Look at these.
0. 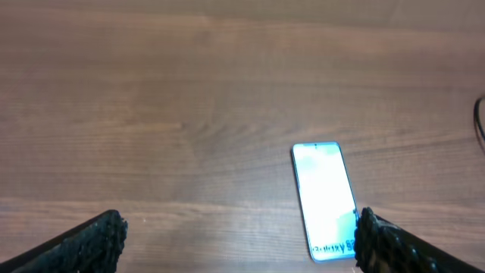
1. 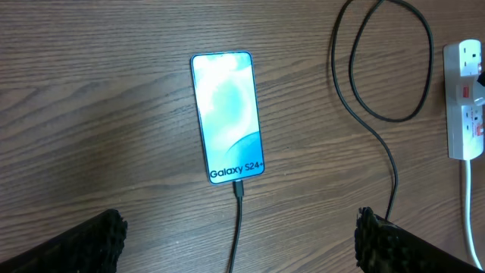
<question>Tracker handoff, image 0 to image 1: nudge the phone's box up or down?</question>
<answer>up</answer>
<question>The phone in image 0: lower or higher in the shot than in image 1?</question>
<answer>lower</answer>
